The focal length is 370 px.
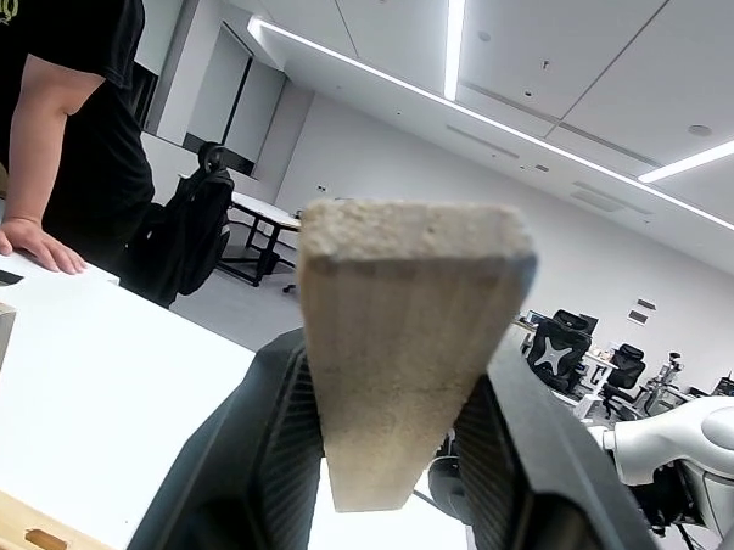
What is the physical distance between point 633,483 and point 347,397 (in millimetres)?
374

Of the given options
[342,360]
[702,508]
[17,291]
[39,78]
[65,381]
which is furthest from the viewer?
[39,78]

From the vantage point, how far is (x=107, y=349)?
0.536 meters

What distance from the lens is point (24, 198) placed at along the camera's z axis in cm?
73.1

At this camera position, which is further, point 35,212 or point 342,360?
point 35,212

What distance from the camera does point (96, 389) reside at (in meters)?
0.452

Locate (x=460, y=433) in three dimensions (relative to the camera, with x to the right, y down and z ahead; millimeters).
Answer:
(19, 33, 73)

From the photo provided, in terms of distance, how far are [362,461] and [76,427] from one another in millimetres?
444

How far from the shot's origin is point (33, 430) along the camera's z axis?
364 millimetres

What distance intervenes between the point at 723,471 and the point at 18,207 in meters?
1.082

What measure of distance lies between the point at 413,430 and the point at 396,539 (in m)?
0.442

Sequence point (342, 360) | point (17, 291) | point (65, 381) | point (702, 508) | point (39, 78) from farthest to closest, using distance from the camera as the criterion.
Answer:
point (39, 78), point (17, 291), point (65, 381), point (702, 508), point (342, 360)

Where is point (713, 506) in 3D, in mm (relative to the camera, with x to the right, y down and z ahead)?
(281, 187, 273)

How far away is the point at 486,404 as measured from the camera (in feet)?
0.198

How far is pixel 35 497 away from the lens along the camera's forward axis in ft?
0.992

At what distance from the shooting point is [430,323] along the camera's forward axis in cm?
5.4

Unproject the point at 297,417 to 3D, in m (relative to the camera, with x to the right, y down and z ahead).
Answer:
(-0.012, 0.025, 0.063)

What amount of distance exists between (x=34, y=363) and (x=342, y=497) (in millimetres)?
528

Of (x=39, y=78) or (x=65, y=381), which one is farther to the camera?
(x=39, y=78)

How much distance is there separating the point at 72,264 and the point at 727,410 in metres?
0.973

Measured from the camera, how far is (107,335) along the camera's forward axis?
1.870 feet

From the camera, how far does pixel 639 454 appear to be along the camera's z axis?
0.303m
